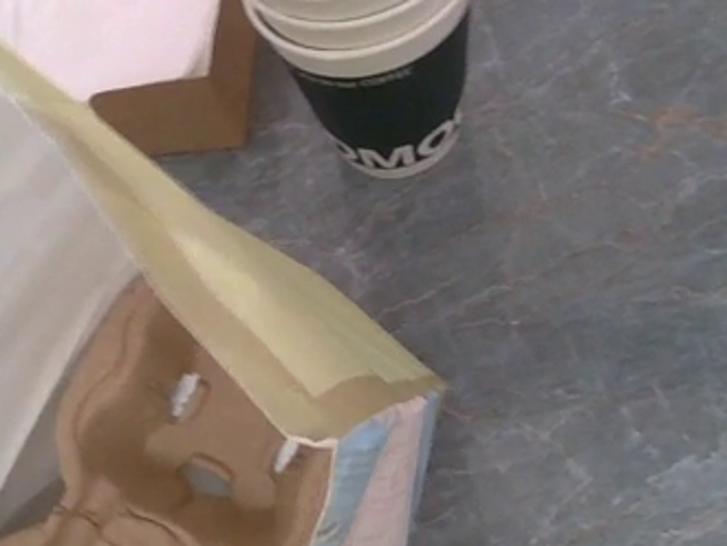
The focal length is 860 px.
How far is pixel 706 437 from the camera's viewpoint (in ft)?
1.137

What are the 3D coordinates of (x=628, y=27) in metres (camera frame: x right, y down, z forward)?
(0.122, -0.113, 0.429)

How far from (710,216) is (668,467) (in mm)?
110

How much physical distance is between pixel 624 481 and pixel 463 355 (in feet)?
0.270

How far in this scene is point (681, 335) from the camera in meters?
0.365

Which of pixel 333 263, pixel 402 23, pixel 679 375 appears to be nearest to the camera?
pixel 402 23

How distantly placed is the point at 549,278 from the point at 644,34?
129mm

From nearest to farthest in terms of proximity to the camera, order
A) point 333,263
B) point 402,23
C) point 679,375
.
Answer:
point 402,23, point 679,375, point 333,263

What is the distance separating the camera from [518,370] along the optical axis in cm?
37.0

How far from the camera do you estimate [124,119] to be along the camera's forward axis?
1.365ft

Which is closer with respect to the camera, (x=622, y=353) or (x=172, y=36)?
(x=622, y=353)

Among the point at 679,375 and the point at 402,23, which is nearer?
the point at 402,23

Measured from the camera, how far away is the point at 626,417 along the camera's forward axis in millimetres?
355

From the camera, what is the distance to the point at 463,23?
341mm

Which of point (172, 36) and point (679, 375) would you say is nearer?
point (679, 375)

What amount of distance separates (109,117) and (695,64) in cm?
27.1

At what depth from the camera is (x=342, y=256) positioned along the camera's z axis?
0.407 m

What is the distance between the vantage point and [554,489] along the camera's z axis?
348 mm

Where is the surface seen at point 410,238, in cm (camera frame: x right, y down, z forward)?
(2.1, -1.5, 40.4)

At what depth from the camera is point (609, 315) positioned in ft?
1.226

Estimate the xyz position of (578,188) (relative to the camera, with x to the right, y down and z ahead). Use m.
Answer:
(0.094, -0.036, 0.400)

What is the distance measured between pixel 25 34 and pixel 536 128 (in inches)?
10.00

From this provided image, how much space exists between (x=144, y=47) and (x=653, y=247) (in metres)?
0.248
